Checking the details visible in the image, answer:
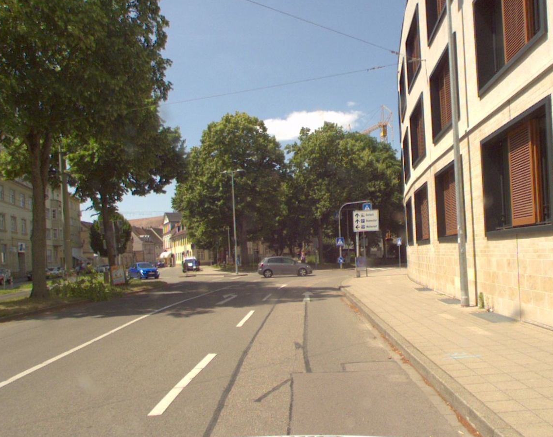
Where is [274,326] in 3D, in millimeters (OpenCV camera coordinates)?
(-7, 2273, 9876)

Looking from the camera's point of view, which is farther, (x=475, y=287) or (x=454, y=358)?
(x=475, y=287)

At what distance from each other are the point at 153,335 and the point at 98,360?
2.37 m

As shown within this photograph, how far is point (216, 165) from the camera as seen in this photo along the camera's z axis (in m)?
48.6

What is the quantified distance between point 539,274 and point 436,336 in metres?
2.08

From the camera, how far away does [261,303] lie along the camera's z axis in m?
15.2

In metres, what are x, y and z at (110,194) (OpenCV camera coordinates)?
(-10.36, -1.41, 30.49)

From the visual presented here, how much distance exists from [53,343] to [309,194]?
155 ft

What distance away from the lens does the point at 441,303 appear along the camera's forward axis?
1155 centimetres

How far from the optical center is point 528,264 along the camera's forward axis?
26.2ft

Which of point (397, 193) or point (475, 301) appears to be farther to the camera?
point (397, 193)

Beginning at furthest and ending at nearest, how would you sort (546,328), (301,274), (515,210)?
(301,274), (515,210), (546,328)

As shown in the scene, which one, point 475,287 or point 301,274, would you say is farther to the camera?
point 301,274

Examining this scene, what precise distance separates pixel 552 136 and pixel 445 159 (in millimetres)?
6071

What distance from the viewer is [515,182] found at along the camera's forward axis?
29.1 feet

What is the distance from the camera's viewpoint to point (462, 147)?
11502 millimetres

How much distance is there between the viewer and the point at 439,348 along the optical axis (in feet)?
20.9

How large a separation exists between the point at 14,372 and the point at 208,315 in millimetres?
6067

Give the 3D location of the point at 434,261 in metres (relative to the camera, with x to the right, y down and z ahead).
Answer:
(5.22, 1.40, 15.11)

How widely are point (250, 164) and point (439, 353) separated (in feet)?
147

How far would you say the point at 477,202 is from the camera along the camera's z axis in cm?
1054

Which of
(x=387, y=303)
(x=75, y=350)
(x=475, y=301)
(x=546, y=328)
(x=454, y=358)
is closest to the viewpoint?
(x=454, y=358)

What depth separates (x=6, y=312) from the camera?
1344cm
